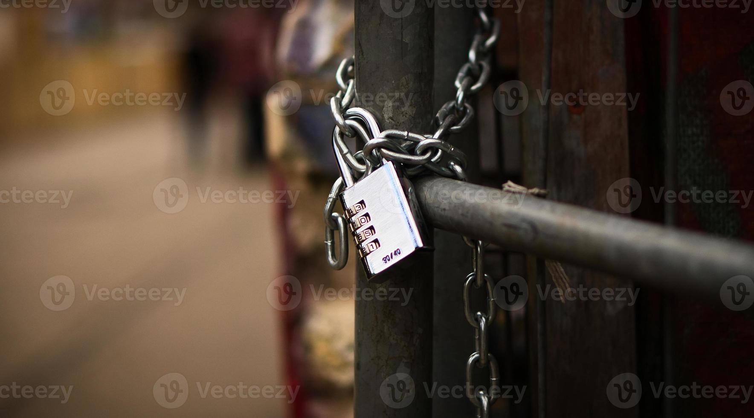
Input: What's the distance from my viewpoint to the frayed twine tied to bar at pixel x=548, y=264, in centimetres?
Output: around 52 cm
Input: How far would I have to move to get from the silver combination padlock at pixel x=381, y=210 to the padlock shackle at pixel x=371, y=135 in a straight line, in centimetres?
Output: around 4 cm
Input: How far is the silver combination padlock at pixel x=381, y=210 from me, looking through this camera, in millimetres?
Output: around 429 mm
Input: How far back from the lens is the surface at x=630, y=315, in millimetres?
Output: around 561 mm
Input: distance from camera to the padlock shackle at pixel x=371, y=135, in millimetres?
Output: around 445 mm
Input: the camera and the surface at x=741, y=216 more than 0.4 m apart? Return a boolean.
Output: true
